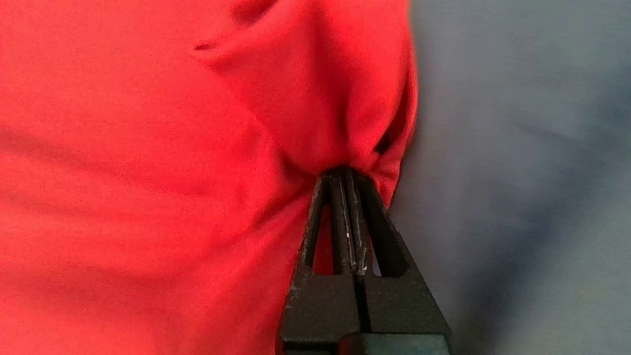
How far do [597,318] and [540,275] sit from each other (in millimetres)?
20

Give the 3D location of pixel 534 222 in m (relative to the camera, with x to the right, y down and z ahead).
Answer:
(0.064, 0.013, 0.091)

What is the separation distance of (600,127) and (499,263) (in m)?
0.047

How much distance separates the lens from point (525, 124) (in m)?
0.090

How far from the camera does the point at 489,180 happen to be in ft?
0.306

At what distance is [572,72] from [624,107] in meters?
0.017

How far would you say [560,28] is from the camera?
0.087 m

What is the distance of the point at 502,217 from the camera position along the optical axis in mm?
93

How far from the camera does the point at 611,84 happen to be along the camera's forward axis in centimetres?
8.6

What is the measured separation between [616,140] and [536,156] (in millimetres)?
20

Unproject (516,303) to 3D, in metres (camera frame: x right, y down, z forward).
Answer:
(0.060, 0.038, 0.093)

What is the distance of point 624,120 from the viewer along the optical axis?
8.5cm

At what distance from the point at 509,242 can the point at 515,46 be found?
0.057m

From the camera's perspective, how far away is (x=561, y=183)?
89 millimetres

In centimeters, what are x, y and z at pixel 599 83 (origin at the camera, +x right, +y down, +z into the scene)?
(8.0, -2.6, 8.7)

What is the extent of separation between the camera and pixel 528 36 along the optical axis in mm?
89

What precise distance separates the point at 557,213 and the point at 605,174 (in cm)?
1.6

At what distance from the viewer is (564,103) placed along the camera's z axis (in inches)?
3.48
